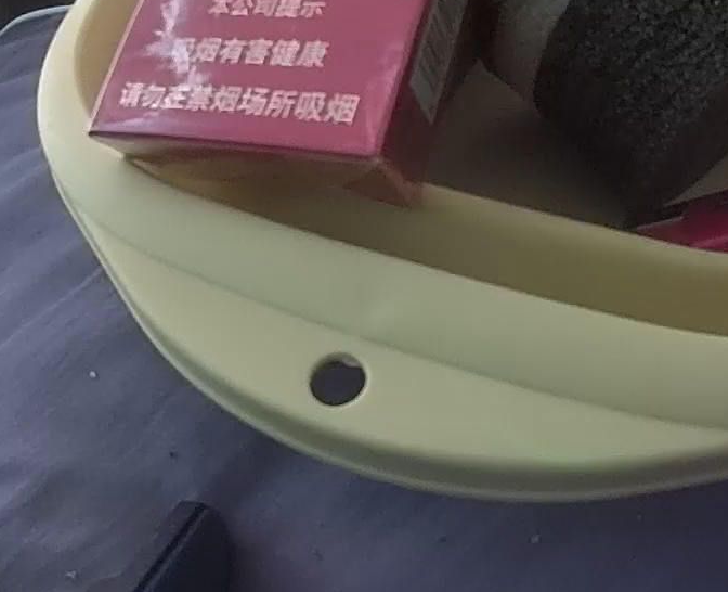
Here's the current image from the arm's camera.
Depth of the large red box at (289, 41) from the viewer? -> 0.088 metres
What is the distance between the camera and pixel (272, 117)? -> 0.086 metres
Compared to the basin at (571, 432), how much farther from the lens is pixel (191, 550)? -> 0.021 metres
Tell me how far into the scene pixel (29, 455) sits, measured from the camera. -> 0.125 metres
How far away from the viewer does pixel (242, 460) sit? -> 0.120 metres
Estimate the true distance between the basin at (571, 432) and the large red box at (289, 41). -> 0.064 metres
